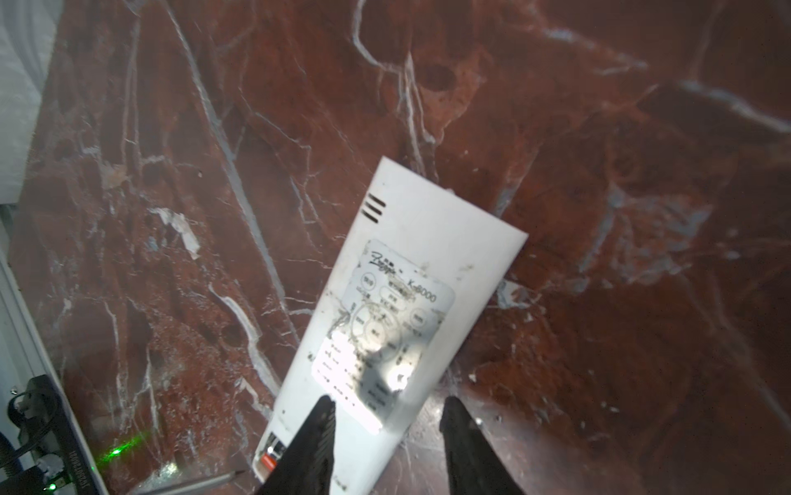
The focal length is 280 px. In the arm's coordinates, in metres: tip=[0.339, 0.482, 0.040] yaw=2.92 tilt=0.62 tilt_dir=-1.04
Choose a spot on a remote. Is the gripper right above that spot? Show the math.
Remote: pixel (411, 241)
Going straight down, the gripper lands at: (389, 399)
Error right in the image ≈ 0.009 m
Error up in the image ≈ 0.053 m
Image right, in the arm's axes = (cos(yaw), sin(yaw)) = (cos(2.92), sin(2.92)) = (-0.976, 0.220)
Image up, in the arm's axes = (-sin(yaw), cos(yaw)) = (-0.220, -0.976)
Move = error right * image right + error up * image up = 0.009 * (-0.976, 0.220) + 0.053 * (-0.220, -0.976) = (-0.020, -0.050) m
Goal = tip + move = (0.339, 0.482) + (-0.020, -0.050) = (0.319, 0.432) m
Distance to move = sqrt((-0.020)^2 + (-0.050)^2) = 0.054 m
Lined up (within 0.02 m)? 0.054 >= 0.02, so no
